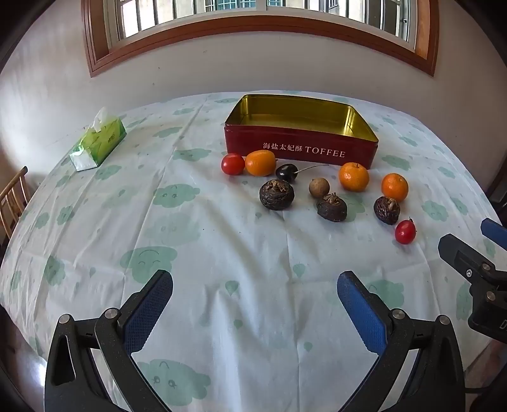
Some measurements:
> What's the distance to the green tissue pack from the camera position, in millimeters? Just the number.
308
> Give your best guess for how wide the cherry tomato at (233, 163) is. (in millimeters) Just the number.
30
